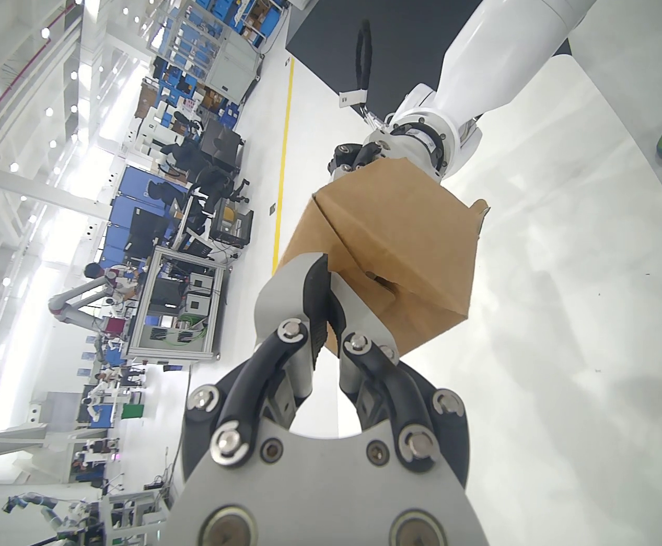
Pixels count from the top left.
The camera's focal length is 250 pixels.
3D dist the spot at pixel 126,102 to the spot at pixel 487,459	9.17m
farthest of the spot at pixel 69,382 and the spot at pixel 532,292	the spot at pixel 69,382
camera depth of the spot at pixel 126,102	5.94m
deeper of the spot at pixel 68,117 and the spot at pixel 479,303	the spot at pixel 68,117
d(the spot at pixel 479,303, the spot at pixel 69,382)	8.93m
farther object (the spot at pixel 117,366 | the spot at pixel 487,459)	the spot at pixel 117,366
